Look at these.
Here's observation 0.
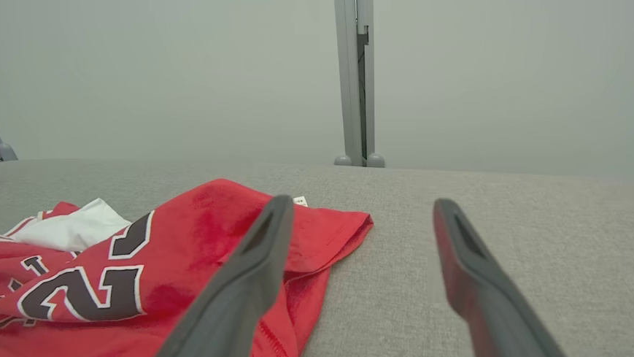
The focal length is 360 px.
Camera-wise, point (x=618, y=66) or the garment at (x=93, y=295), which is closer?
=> The garment at (x=93, y=295).
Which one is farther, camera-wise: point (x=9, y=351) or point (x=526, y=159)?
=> Point (x=526, y=159).
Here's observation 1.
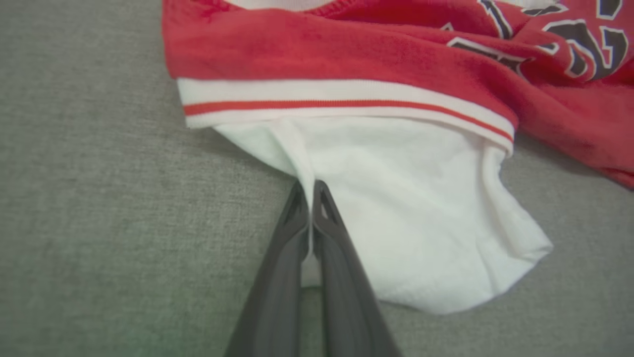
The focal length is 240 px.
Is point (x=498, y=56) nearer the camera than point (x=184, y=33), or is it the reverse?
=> Point (x=184, y=33).
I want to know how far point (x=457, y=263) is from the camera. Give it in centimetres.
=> 9.8 cm.
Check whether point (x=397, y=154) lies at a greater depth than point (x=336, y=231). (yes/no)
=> Yes.
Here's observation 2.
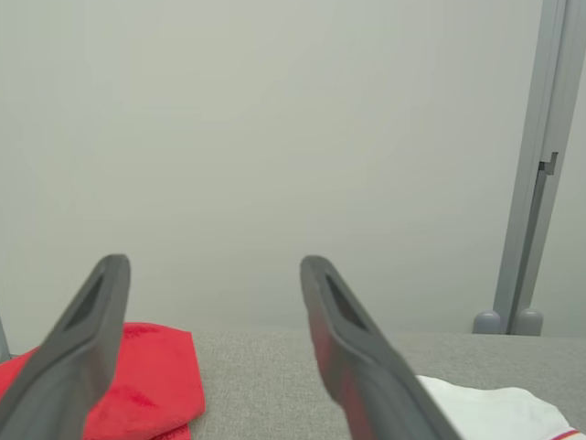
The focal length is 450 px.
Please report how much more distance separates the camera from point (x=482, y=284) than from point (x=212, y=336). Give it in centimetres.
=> 29.2 cm.
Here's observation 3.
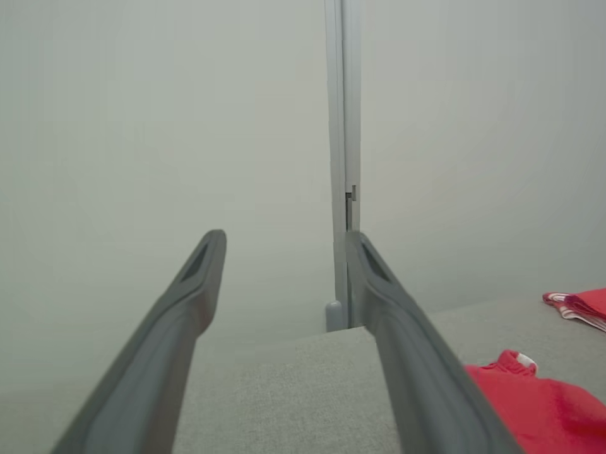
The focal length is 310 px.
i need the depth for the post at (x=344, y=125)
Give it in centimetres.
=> 62.2 cm.
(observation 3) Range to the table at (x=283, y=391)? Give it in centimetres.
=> 33.0 cm.
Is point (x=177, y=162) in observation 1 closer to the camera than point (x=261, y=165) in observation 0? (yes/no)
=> Yes.
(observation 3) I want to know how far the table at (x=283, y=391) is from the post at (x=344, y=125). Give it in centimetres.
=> 49.1 cm.
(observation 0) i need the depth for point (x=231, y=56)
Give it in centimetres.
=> 74.7 cm.
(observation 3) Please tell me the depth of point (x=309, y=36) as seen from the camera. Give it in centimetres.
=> 55.9 cm.
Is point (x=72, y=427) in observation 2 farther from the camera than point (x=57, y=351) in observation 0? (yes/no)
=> No.
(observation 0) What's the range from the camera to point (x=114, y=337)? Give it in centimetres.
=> 24.3 cm.
